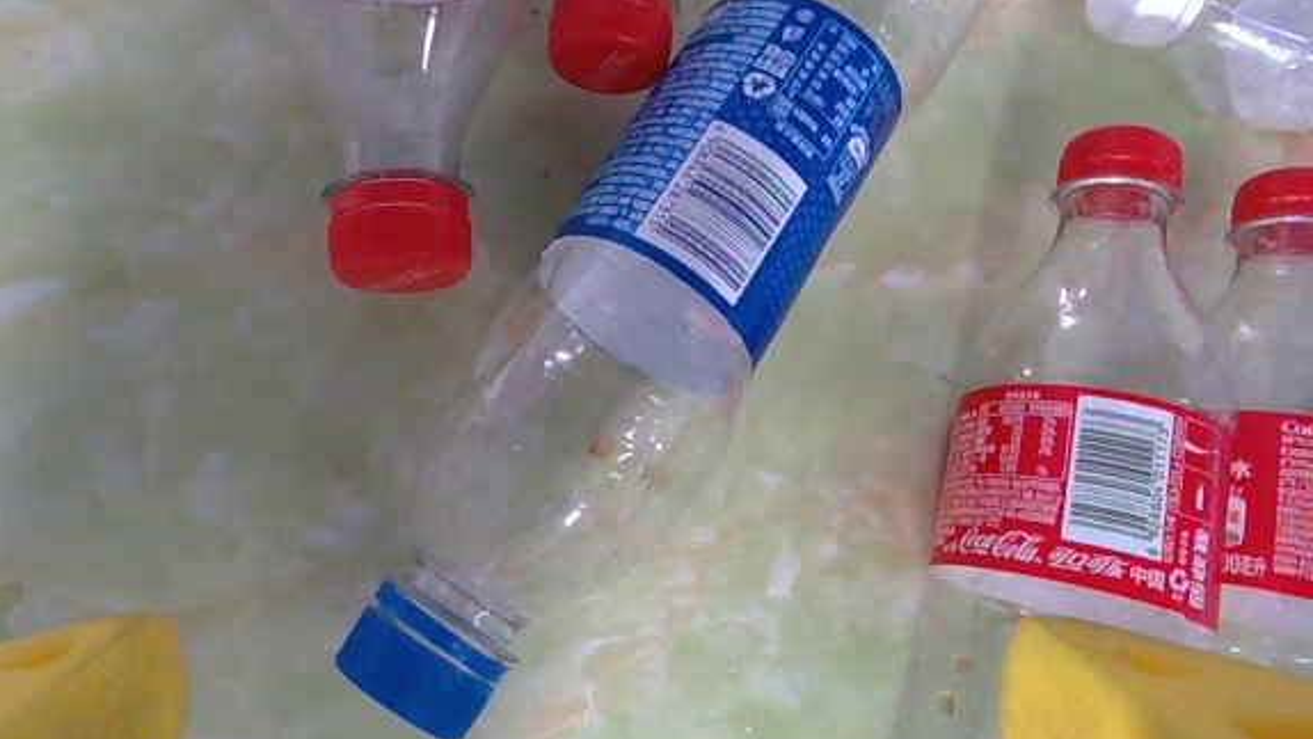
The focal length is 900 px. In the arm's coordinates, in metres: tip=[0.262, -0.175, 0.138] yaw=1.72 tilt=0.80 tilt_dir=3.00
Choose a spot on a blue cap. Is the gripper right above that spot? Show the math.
Blue cap: pixel (415, 660)
Going straight down, the gripper lands at: (472, 582)
Offset right in the image ≈ -0.010 m
Offset up in the image ≈ -0.014 m
Image right, in the arm's axes = (cos(yaw), sin(yaw)) = (cos(1.72), sin(1.72)) = (-0.149, 0.989)
Image up, in the arm's axes = (-sin(yaw), cos(yaw)) = (-0.989, -0.149)
Move = offset right * image right + offset up * image up = -0.010 * (-0.149, 0.989) + (-0.014) * (-0.989, -0.149) = (0.015, -0.008) m
New position = tip + move = (0.262, -0.175) + (0.015, -0.008) = (0.277, -0.183) m
Distance to move = sqrt(0.015^2 + (-0.008)^2) = 0.017 m
Lined up (within 0.02 m)? 0.017 < 0.02, so yes
